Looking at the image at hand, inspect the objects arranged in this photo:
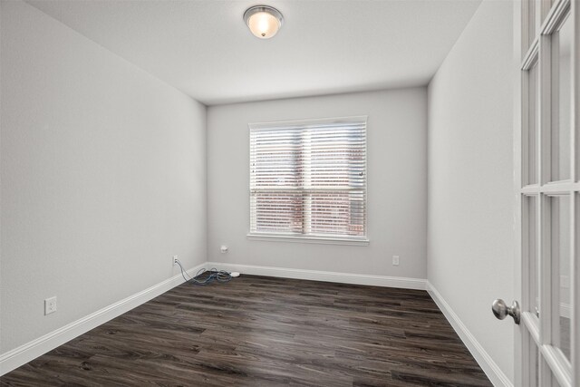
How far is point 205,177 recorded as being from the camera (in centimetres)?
416

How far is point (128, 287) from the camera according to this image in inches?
112

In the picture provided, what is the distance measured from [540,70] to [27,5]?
2.88m

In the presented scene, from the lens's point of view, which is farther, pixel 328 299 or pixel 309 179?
pixel 309 179

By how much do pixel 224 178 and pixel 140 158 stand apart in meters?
1.31

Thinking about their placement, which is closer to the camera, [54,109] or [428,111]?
[54,109]

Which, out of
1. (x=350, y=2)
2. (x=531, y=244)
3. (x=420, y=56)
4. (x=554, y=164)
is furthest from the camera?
(x=420, y=56)

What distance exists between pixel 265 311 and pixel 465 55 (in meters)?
2.83

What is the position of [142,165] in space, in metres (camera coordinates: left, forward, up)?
(1.56, 2.99, 0.30)

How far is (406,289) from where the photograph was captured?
341 centimetres

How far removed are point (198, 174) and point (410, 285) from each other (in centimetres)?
313

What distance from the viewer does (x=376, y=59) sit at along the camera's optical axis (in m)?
2.72

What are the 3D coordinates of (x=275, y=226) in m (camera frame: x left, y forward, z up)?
(0.21, 3.94, -0.46)

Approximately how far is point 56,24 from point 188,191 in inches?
82.4

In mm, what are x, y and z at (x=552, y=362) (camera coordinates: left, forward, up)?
(-550, 592, -353)

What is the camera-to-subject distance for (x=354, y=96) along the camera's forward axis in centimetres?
359

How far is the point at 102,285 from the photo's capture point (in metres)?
2.55

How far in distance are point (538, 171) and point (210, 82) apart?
328 cm

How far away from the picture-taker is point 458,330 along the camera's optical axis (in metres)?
2.33

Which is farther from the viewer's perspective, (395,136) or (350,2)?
(395,136)

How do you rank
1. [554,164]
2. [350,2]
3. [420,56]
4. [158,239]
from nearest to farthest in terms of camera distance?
[554,164] < [350,2] < [420,56] < [158,239]

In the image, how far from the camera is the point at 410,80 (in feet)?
10.5

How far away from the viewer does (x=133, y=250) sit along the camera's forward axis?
290 cm
